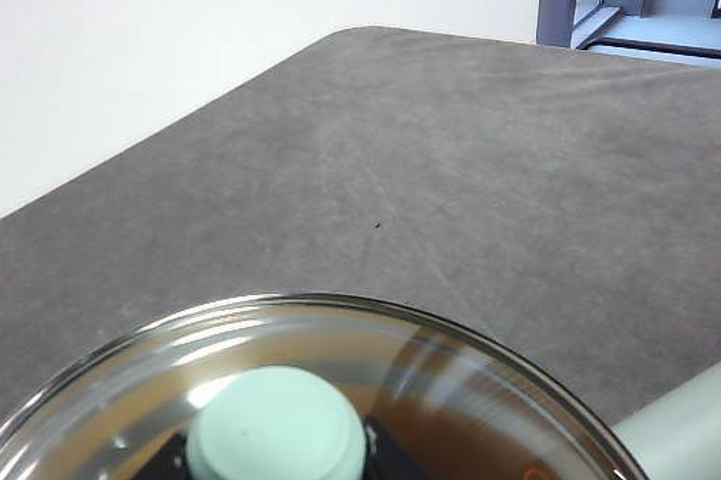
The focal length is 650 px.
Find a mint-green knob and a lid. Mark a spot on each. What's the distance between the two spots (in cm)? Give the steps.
Mint-green knob: at (277, 440), depth ≈ 10.6 cm
Lid: at (516, 450), depth ≈ 15.4 cm
Difference across the image ≈ 5.8 cm
Depth difference = 15.4 - 10.6 = 4.8 cm
Straight-line distance = √(difference across the image² + depth difference²) = √(5.8² + 4.8²) = 7.5 cm
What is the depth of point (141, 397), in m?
0.17
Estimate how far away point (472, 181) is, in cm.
51.5
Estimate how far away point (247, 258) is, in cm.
47.6
